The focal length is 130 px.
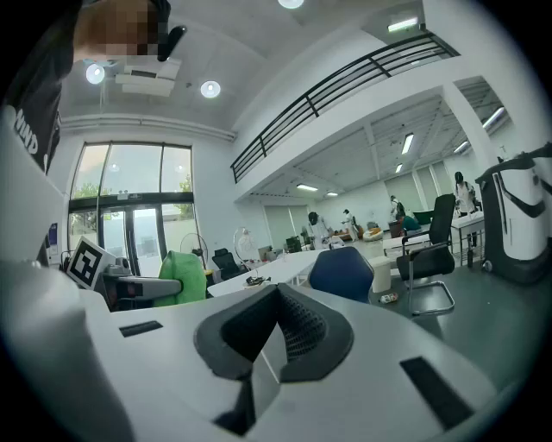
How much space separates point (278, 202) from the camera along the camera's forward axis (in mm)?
5635

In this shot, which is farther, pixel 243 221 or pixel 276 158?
pixel 243 221

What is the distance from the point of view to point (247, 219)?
14.552ft

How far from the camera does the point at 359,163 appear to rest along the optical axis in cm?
376.5

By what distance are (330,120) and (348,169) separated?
2.826 meters

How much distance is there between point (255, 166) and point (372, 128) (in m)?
2.851

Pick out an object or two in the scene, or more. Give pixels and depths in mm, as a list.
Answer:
- cloth [181,277]: 183 mm
- blue chair [342,273]: 849 mm

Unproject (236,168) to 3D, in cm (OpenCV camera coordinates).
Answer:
(-139.7, -179.8, 418.1)

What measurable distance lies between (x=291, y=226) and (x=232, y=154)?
391.2 cm

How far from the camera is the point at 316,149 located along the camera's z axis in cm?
225.6

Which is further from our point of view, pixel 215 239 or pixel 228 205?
pixel 228 205

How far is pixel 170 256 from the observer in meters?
0.192

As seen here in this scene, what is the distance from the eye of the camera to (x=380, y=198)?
17.161 feet

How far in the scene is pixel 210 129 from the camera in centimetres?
359.8

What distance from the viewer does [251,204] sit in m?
4.665

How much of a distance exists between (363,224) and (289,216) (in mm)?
3776

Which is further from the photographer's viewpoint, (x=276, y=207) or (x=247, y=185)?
(x=276, y=207)

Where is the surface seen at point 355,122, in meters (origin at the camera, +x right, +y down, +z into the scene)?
(1.208, -1.543, 1.569)
